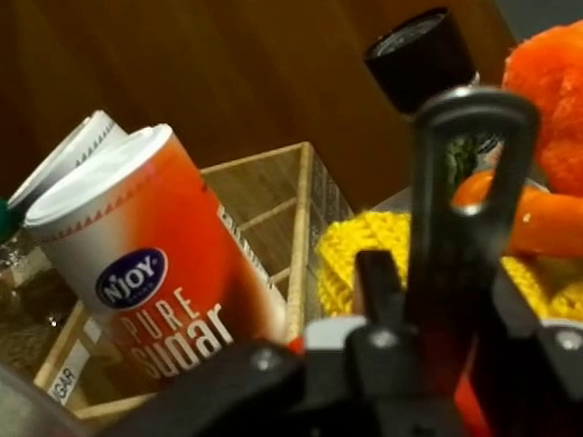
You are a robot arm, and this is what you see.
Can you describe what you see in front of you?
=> On the left, a white and orange N'Joy pure sugar canister leans in a wooden box with dividers, with another white-topped container behind it. On the right are a yellow knitted item, some bright orange objects and a container with a black lid. A dark handle with a long slot stands up in front, near your black gripper parts, and the background is brown.
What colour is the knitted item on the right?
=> Yellow
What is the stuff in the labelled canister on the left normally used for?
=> Sweetening drinks and food
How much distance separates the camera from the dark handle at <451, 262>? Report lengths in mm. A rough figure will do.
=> 143
